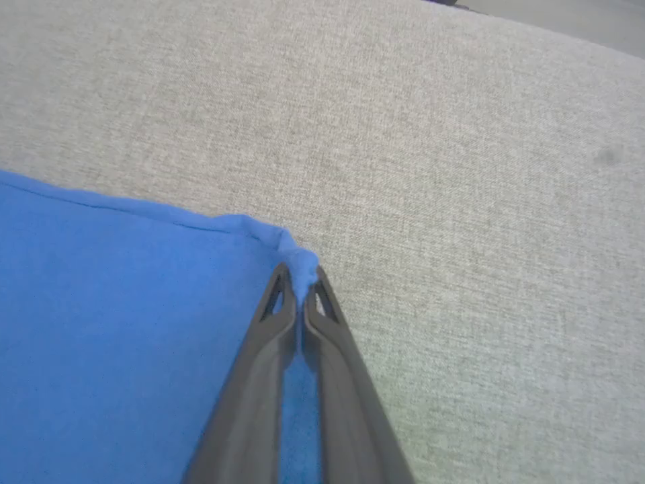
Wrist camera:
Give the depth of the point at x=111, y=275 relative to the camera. 114 millimeters
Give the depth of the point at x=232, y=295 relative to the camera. 119 millimeters
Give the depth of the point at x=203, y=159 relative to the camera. 138 millimeters
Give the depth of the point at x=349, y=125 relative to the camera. 154 millimeters
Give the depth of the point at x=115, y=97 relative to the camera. 142 millimeters
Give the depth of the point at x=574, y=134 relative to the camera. 172 millimeters
